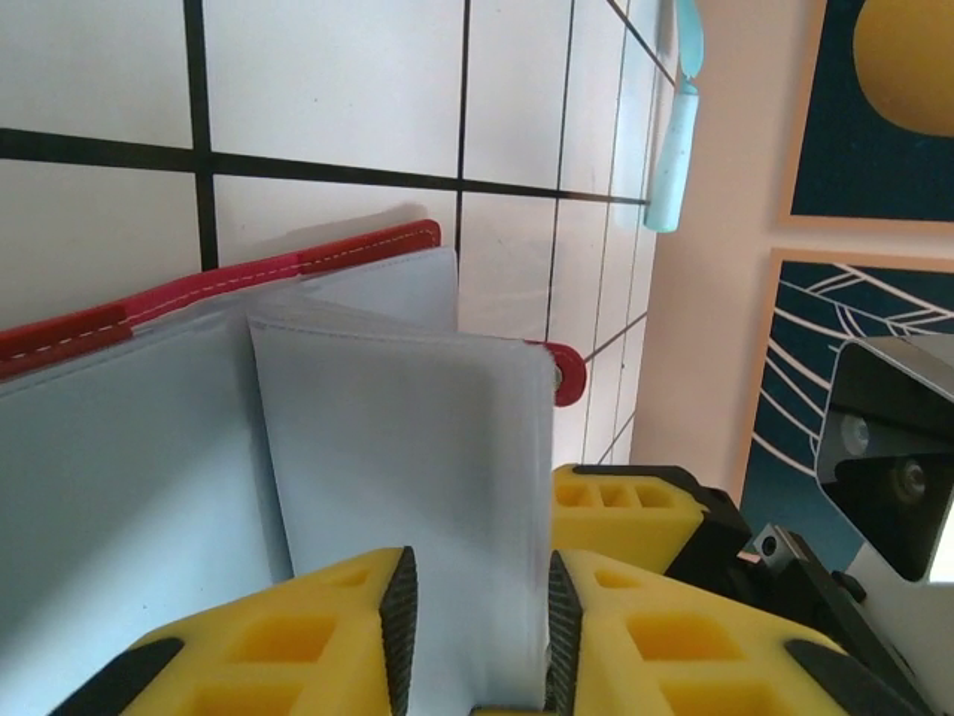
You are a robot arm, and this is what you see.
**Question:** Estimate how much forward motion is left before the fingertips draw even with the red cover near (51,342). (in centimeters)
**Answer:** 0.7 centimeters

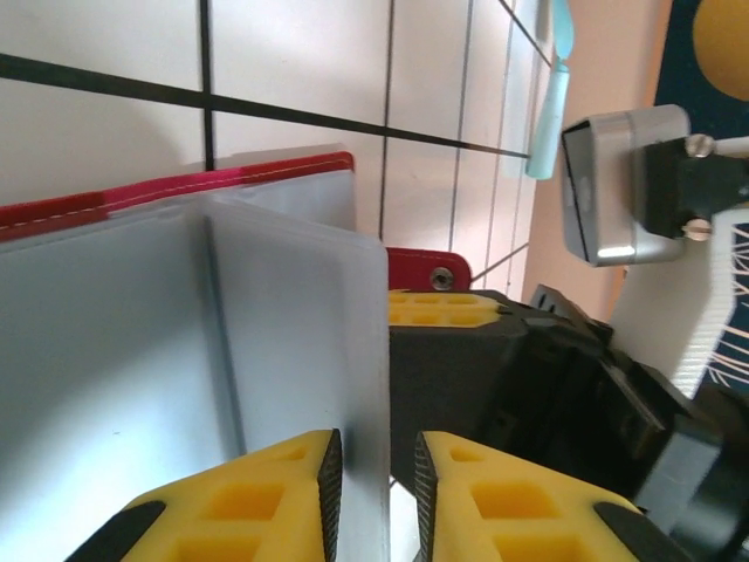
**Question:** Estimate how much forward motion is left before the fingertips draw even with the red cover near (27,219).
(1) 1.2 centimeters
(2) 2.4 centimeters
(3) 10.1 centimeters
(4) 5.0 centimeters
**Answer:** 1

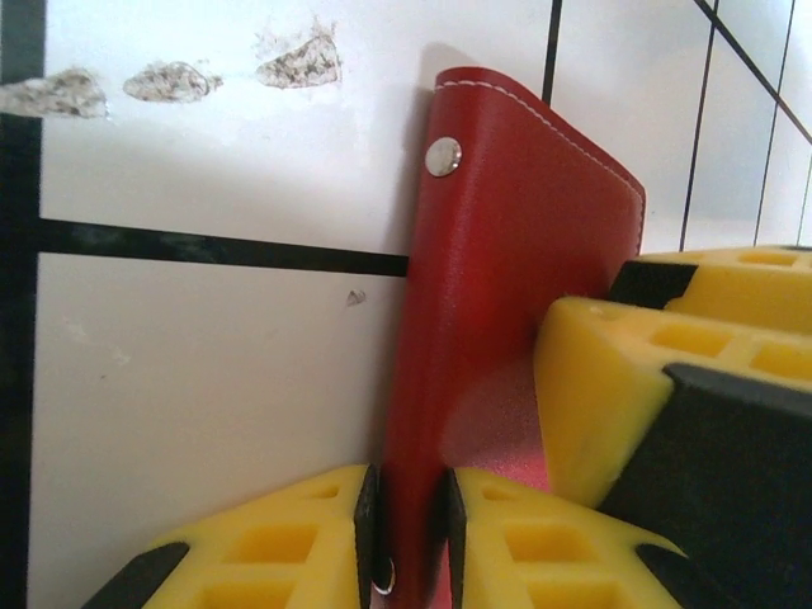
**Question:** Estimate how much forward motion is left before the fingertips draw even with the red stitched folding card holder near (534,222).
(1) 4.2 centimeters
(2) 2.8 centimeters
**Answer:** 2

